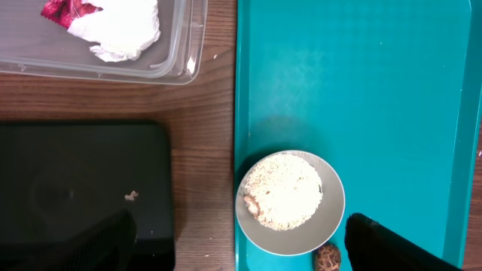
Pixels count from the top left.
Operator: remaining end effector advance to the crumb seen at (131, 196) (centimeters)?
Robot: Looks like 16.5 cm.
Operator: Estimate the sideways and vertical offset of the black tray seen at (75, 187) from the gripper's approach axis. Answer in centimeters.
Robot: The alignment correction needed for the black tray seen at (75, 187) in gripper coordinates is 20.1 cm left and 11.3 cm down.
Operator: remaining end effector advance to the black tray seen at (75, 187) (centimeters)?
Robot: Looks like 16.5 cm.
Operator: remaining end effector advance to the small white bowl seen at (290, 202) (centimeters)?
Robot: Looks like 16.0 cm.
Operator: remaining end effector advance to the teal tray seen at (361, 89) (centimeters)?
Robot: Looks like 22.6 cm.
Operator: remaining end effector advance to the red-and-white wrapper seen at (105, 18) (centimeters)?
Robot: Looks like 18.7 cm.
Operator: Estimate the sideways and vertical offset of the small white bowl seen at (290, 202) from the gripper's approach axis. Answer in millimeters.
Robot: It's 59 mm right and 130 mm down in the gripper's frame.
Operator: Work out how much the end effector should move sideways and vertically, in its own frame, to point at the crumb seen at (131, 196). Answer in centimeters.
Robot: The in-plane displacement from the gripper axis to the crumb seen at (131, 196) amounts to 13.6 cm left and 12.6 cm down.
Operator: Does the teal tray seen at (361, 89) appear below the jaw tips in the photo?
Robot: No.
